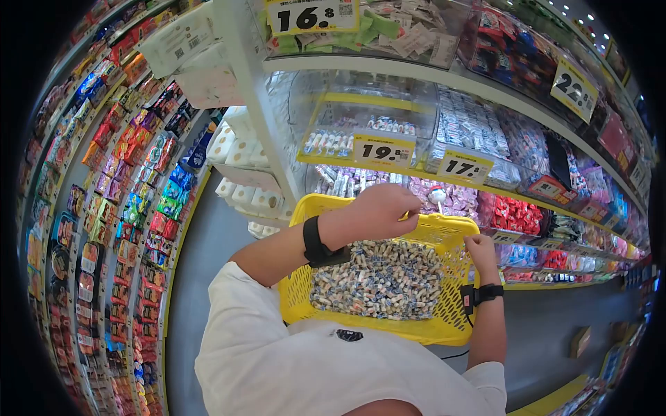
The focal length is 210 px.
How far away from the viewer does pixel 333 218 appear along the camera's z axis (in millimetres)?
303

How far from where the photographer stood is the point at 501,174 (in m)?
0.35

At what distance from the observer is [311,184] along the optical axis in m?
0.59

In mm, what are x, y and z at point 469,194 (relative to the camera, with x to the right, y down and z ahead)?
(369, -63, 533)

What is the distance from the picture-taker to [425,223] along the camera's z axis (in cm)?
48.9

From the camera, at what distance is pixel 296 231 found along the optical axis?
12.07 inches

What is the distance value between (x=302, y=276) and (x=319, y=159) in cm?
31.7

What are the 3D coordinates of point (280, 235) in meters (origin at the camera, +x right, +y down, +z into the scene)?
(-0.091, 0.030, 0.312)

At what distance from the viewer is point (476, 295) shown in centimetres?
38.1

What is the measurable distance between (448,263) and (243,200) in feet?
2.21

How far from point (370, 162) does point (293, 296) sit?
356 millimetres

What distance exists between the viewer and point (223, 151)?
1.576 ft

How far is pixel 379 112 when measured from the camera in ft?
2.80

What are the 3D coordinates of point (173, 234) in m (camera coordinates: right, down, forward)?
(-1.445, 0.158, 1.416)

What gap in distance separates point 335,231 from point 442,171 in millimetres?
218

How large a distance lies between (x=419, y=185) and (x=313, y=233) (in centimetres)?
36.6

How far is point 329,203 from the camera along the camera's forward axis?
532 mm
